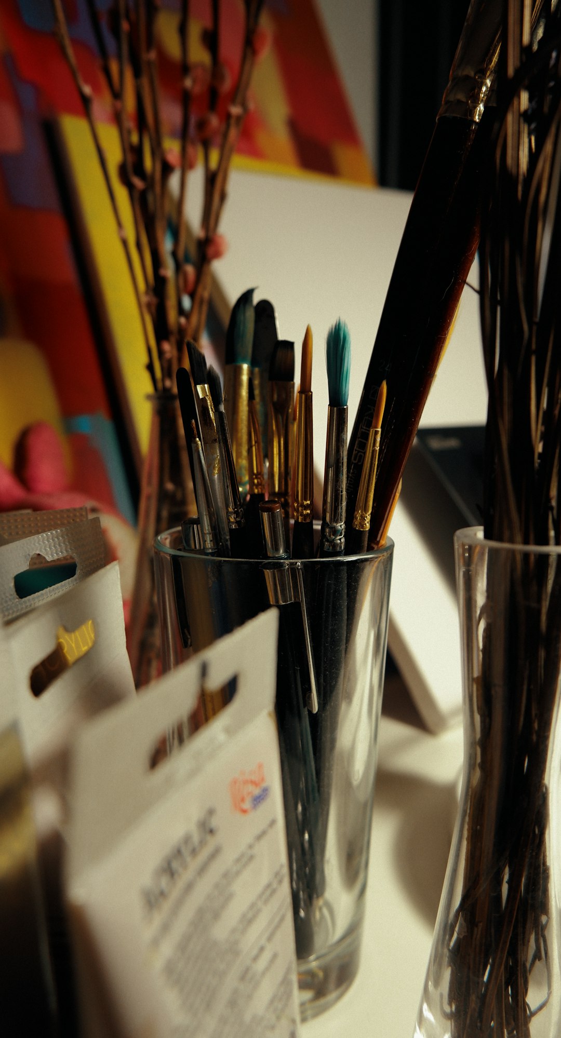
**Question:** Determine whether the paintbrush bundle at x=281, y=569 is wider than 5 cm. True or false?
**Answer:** True

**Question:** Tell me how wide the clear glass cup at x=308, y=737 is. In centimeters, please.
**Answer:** Roughly 7.2 cm

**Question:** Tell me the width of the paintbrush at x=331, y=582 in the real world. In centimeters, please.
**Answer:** Roughly 0.8 cm

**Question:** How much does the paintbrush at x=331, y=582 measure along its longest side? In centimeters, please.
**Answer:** Roughly 18.3 cm

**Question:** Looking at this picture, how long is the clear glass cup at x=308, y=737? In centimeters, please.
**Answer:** Roughly 14.0 cm

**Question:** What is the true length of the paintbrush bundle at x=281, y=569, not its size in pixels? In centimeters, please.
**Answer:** Roughly 21.1 cm

